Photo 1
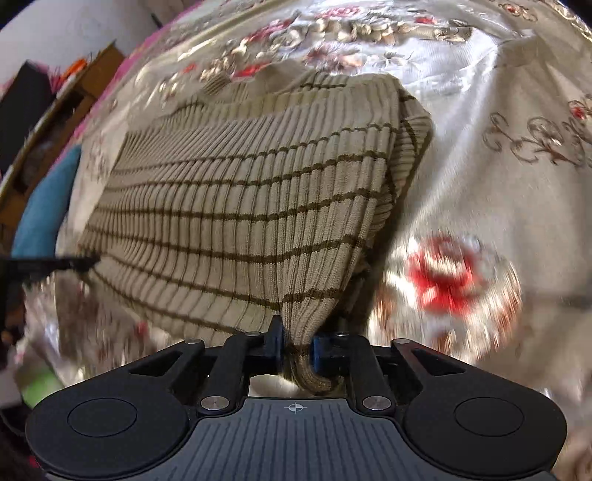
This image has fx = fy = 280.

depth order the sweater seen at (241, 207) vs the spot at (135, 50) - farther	spot at (135, 50)
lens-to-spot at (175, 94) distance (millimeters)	375
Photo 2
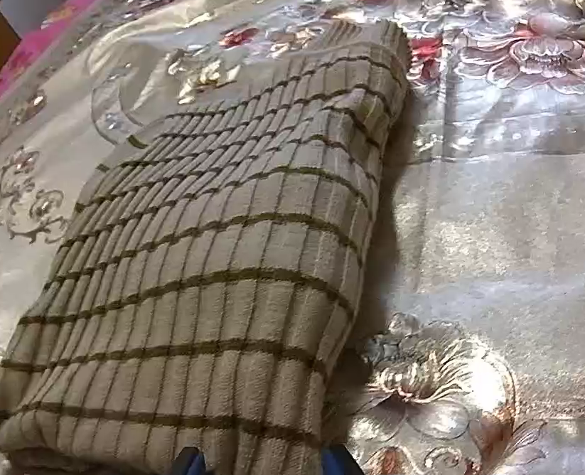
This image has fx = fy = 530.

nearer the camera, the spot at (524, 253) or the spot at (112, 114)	spot at (524, 253)
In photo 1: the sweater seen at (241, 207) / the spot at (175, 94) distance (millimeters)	360
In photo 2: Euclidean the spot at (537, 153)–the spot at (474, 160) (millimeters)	34
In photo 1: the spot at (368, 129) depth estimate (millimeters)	156
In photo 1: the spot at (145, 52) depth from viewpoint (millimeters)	673
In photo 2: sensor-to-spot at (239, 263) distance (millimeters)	195
